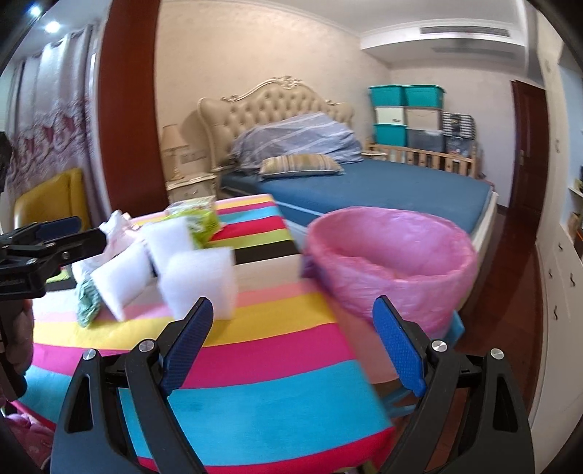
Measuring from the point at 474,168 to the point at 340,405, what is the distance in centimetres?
311.3

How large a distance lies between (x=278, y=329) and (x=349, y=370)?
74 mm

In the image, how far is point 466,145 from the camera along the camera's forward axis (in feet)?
6.720

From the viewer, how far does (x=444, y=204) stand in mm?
851

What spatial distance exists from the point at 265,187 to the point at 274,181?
7.1 cm

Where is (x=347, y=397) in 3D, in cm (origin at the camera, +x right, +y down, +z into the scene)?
(3.8, 10.9, 12.8)

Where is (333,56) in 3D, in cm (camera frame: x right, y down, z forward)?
(56.1, -261.5, 235.4)

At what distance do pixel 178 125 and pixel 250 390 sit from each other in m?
2.194

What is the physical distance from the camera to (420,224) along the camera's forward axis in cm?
34.5

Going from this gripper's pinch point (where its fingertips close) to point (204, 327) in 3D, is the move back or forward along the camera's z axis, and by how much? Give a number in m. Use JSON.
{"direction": "back", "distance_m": 0.030}

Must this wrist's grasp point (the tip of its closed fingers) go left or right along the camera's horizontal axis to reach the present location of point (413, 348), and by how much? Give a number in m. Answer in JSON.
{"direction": "right", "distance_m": 0.044}

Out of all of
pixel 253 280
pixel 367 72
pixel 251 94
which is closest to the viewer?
pixel 253 280

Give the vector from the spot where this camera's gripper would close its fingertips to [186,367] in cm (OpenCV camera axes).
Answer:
(-4.6, 1.6, -5.4)

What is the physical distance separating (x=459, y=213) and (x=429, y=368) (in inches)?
37.91

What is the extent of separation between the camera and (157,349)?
0.218 ft

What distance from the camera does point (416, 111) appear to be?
7.947 feet

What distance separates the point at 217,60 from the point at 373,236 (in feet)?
7.834

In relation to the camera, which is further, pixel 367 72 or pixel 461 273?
pixel 367 72

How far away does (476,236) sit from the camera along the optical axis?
744 millimetres

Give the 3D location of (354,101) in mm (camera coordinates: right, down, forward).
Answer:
(901, -2074, 2789)

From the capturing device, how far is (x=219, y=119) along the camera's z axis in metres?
1.780

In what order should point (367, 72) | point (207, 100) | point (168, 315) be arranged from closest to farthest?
point (168, 315) < point (207, 100) < point (367, 72)

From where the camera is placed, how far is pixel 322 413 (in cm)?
11.8

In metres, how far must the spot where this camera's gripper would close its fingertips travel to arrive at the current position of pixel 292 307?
0.092

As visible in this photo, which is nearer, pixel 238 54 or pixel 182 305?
pixel 182 305

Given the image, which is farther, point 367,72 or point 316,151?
point 367,72

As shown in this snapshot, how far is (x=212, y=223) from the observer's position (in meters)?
0.338
